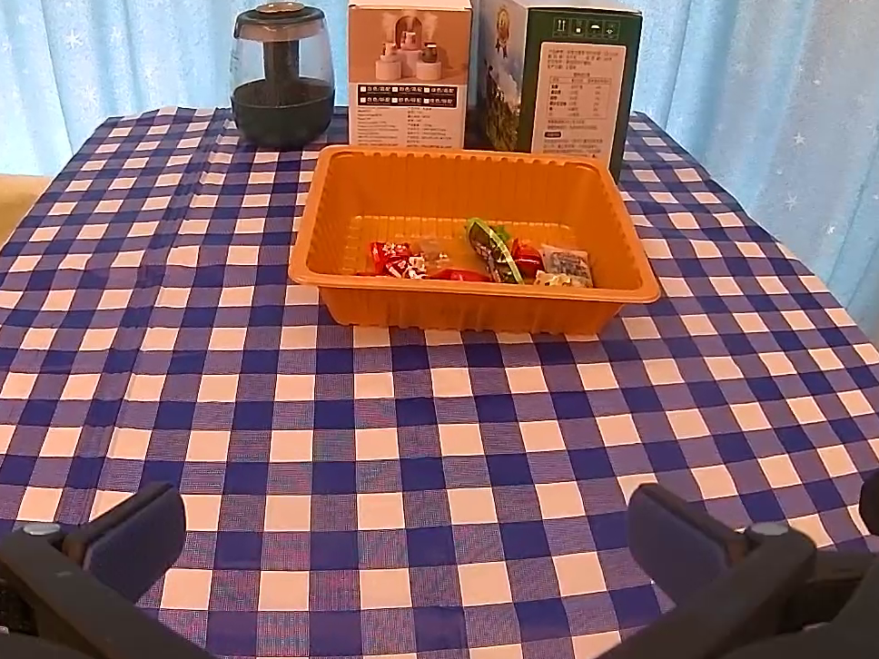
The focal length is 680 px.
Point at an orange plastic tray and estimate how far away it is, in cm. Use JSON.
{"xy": [367, 193], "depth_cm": 64.1}
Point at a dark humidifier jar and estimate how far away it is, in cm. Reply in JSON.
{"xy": [281, 42], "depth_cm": 73.2}
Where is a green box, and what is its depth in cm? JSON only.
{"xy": [558, 46], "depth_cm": 61.8}
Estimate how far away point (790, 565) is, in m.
0.077
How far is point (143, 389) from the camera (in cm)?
47.1
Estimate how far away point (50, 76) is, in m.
1.095
